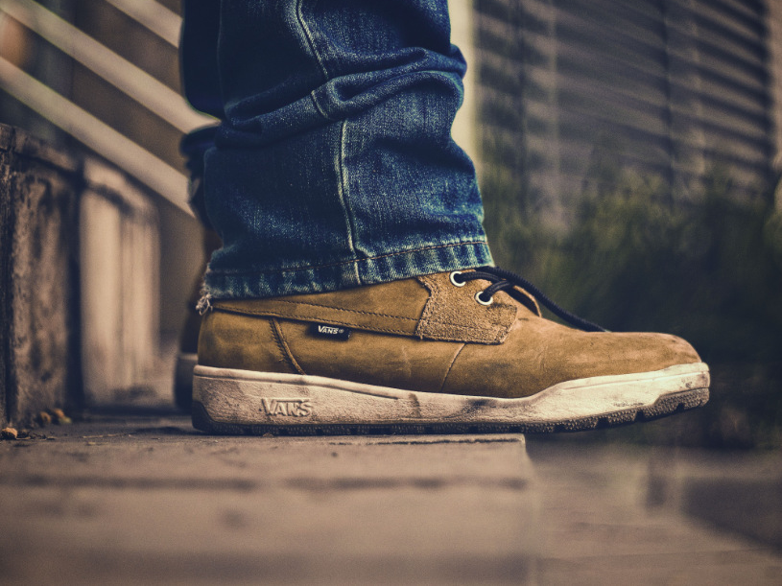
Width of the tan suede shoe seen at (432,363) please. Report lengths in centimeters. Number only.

9.0

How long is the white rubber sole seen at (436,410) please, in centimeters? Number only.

29.9

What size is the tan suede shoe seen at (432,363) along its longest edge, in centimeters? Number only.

29.6

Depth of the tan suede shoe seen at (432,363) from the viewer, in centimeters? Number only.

41.6

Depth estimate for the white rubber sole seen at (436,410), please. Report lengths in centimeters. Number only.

41.5

